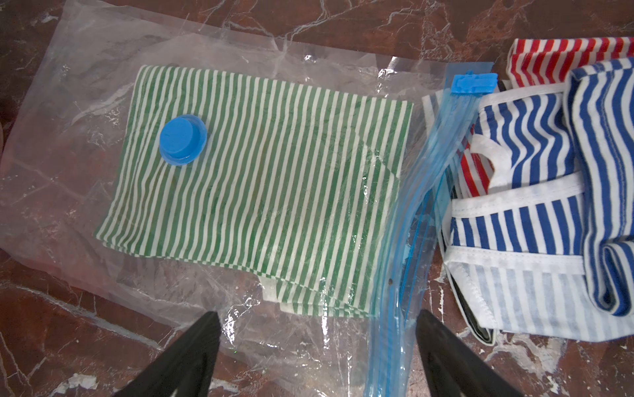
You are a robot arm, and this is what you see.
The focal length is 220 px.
[request] For the next grasp on the green-striped folded garment located at (261, 179), shift left or shift right?
[reply] left
[request] What's the forward offset of the green-striped folded garment located at (261, 179) from the fingertips along the tool axis? (in metres)
[reply] approximately 0.149 m
